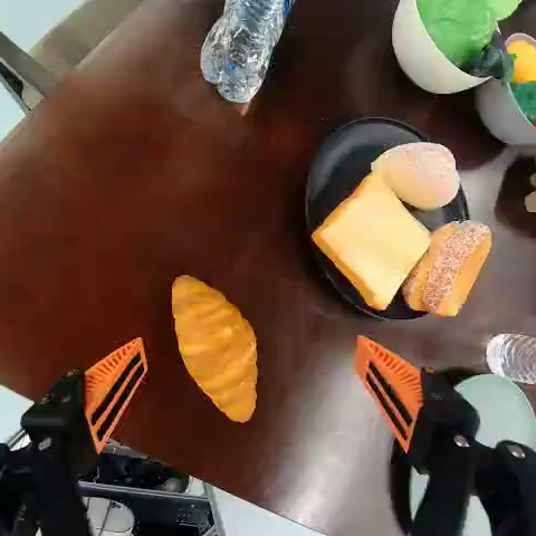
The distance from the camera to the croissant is 0.223 meters.
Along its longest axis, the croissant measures 0.123 meters.
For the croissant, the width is 0.066 meters.
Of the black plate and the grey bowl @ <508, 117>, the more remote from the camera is the grey bowl.
